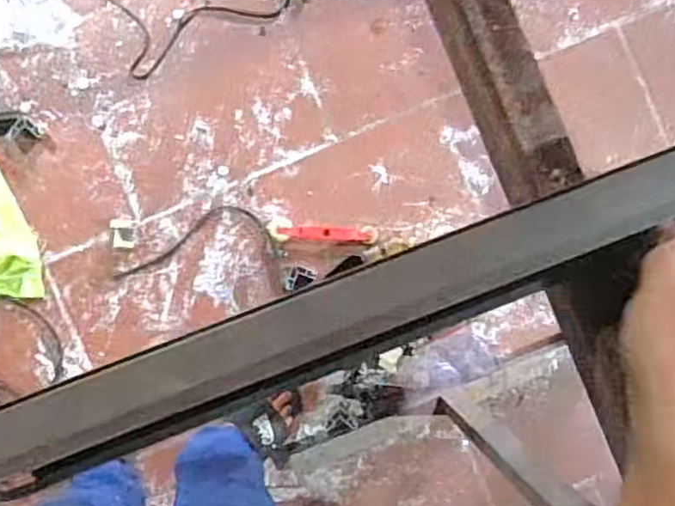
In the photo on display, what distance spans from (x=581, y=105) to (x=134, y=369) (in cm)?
122.2

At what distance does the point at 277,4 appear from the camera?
1.263 meters

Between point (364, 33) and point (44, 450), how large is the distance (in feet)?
3.571

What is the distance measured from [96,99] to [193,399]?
3.324 feet

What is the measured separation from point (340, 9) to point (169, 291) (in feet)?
2.089

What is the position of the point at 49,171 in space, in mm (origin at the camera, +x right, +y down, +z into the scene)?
(-539, -153, 1227)

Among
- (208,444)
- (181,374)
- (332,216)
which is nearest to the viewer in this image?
(181,374)

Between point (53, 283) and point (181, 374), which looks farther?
point (53, 283)

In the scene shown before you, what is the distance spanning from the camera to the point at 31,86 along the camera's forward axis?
4.004 feet

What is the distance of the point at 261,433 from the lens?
3.953 feet

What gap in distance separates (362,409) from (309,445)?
12.2 cm

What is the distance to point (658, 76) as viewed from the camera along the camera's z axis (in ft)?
4.501

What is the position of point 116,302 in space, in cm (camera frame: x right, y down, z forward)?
(-41.7, 9.4, 124.5)

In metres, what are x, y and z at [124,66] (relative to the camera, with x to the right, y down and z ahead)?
(-0.406, -0.355, 1.246)

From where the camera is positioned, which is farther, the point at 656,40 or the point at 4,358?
the point at 656,40

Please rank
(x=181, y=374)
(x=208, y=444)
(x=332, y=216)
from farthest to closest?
(x=332, y=216) > (x=208, y=444) > (x=181, y=374)

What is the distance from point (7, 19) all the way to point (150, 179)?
40.0 centimetres

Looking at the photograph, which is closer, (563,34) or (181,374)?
(181,374)

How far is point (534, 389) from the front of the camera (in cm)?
125.2

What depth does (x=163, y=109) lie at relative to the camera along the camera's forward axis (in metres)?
1.259

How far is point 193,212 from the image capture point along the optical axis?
4.116 feet

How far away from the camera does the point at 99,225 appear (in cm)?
124.0

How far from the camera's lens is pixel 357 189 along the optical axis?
1.285 m
